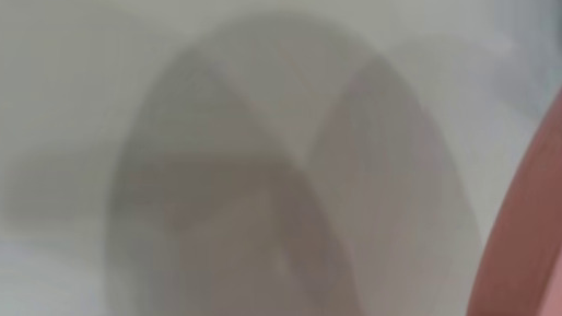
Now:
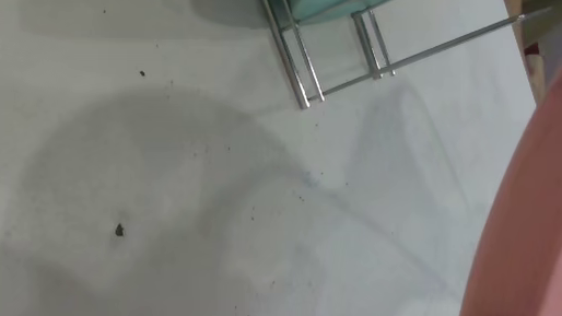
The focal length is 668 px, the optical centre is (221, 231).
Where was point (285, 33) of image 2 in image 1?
out of view
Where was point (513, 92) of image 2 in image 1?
out of view
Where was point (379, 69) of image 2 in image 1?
out of view
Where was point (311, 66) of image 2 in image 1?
out of view
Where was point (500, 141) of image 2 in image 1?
out of view
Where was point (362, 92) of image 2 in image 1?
out of view
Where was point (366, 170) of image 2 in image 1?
out of view
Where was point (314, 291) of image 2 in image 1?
out of view
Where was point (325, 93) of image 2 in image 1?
out of view
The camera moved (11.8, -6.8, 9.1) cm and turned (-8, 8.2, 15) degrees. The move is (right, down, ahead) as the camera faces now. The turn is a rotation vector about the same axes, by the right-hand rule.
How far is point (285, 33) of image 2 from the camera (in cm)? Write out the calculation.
In image 1: out of view, so can't triangulate
Depth ≈ 33.4 cm
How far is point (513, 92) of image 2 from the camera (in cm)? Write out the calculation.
In image 1: out of view, so can't triangulate
Depth ≈ 56.6 cm
